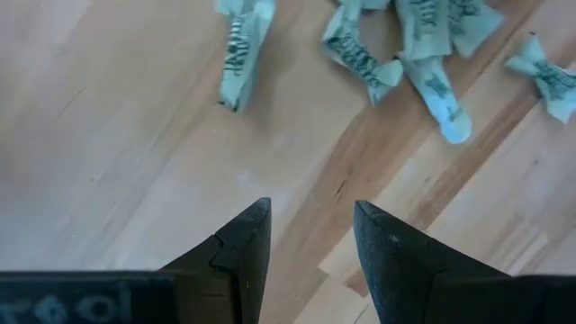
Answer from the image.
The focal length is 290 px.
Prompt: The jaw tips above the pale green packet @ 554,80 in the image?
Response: No.

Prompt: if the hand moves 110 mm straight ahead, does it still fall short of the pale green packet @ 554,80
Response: no

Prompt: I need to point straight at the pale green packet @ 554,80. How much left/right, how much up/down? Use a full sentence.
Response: For the TCP to aim directly at the pale green packet @ 554,80, the required in-plane correction is 146 mm right and 44 mm up.

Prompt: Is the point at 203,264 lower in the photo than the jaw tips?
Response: Yes.

